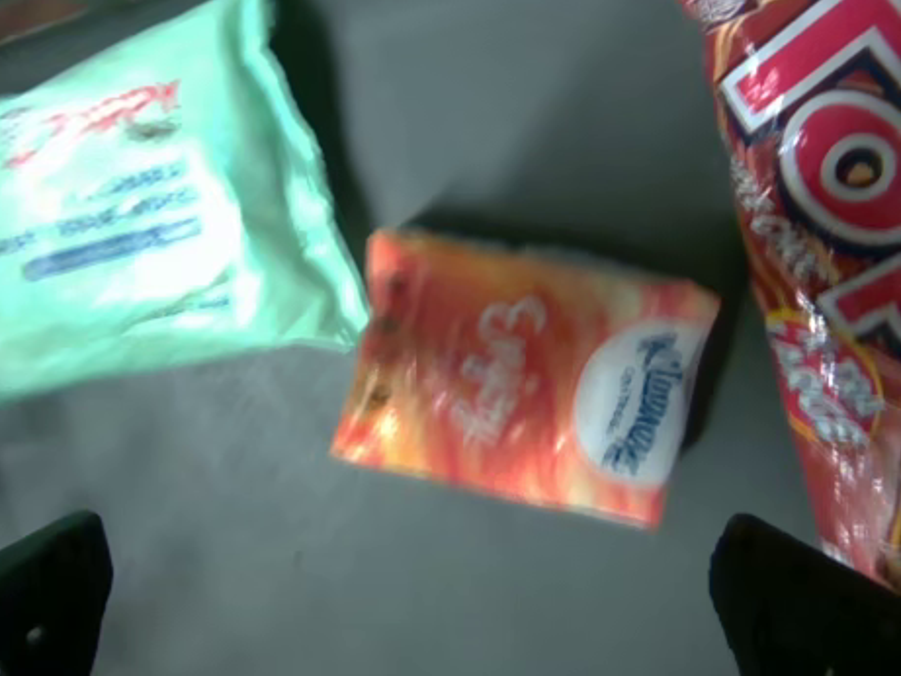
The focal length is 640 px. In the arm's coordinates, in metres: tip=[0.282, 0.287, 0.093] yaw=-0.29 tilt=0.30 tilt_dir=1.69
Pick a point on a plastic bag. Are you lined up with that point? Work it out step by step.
Plastic bag: pixel (520, 395)
Where the gripper would land: (427, 438)
Offset right in the picture ≈ 0.021 m
Offset up in the picture ≈ 0.011 m
Picture right, in the arm's axes = (cos(yaw), sin(yaw)) = (cos(-0.29), sin(-0.29)) = (0.958, -0.286)
Picture up, in the arm's axes = (-sin(yaw), cos(yaw)) = (0.286, 0.958)
Move = offset right * picture right + offset up * picture up = 0.021 * (0.958, -0.286) + 0.011 * (0.286, 0.958) = (0.023, 0.005) m
Target = tip + move = (0.282, 0.287) + (0.023, 0.005) = (0.305, 0.292) m
Length of the move = sqrt(0.023^2 + 0.005^2) = 0.024 m
Lined up (within 0.02 m)? 0.024 >= 0.02, so no
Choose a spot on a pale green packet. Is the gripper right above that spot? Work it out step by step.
Pale green packet: pixel (85, 219)
Where the gripper would land: (427, 438)
Offset right in the picture ≈ -0.083 m
Offset up in the picture ≈ 0.047 m
Picture right, in the arm's axes = (cos(yaw), sin(yaw)) = (cos(-0.29), sin(-0.29)) = (0.958, -0.286)
Picture up, in the arm's axes = (-sin(yaw), cos(yaw)) = (0.286, 0.958)
Move = offset right * picture right + offset up * picture up = -0.083 * (0.958, -0.286) + 0.047 * (0.286, 0.958) = (-0.066, 0.069) m
Target = tip + move = (0.282, 0.287) + (-0.066, 0.069) = (0.216, 0.356) m
Length of the move = sqrt((-0.066)^2 + 0.069^2) = 0.095 m
Lined up (within 0.02 m)? 0.095 >= 0.02, so no
